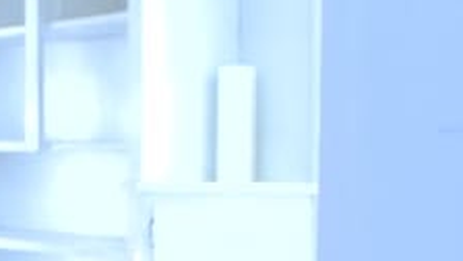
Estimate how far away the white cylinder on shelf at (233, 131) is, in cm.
379.7
